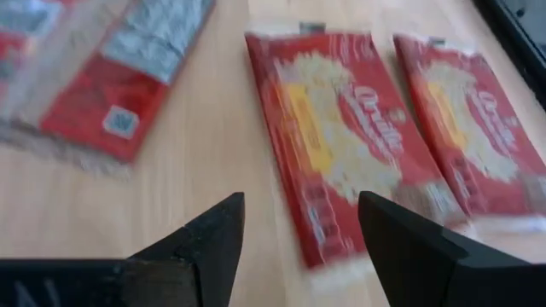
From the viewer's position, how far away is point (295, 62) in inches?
7.55

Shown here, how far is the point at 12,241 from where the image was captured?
111 millimetres

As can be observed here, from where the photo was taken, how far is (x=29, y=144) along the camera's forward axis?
128 mm

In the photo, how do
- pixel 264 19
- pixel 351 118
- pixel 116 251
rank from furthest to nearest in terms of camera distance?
1. pixel 264 19
2. pixel 351 118
3. pixel 116 251

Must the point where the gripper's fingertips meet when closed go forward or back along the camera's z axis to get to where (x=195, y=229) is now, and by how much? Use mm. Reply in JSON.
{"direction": "back", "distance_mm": 37}

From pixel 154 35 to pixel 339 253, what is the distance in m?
0.16

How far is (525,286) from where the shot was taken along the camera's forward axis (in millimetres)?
43

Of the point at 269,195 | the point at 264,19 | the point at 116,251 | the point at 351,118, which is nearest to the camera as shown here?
the point at 116,251

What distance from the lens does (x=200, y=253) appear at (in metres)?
0.06

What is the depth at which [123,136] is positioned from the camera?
134 millimetres

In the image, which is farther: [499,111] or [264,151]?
[499,111]

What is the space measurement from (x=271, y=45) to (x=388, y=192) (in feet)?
0.41

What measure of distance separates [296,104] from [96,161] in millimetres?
116

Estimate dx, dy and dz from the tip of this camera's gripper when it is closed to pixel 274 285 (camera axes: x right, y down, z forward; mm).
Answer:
(-11, 44, 23)

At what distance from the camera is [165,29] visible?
166mm

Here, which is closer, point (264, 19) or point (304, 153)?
point (304, 153)

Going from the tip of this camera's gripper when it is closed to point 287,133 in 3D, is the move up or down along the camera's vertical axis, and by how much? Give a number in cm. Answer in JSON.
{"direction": "up", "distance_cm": 3.2}

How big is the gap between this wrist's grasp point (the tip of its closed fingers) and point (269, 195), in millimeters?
45

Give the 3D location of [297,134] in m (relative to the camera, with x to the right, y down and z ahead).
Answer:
(0.014, -0.013, 0.172)

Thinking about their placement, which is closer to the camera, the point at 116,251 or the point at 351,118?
the point at 116,251

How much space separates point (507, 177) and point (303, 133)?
0.15 m

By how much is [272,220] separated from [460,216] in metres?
0.12

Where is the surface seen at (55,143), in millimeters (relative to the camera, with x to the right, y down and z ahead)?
(-106, -6, 132)

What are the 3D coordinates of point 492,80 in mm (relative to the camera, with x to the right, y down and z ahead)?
(197, -68, 249)

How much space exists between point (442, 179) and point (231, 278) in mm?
155

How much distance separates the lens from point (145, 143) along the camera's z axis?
145 mm

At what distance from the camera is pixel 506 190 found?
0.19m
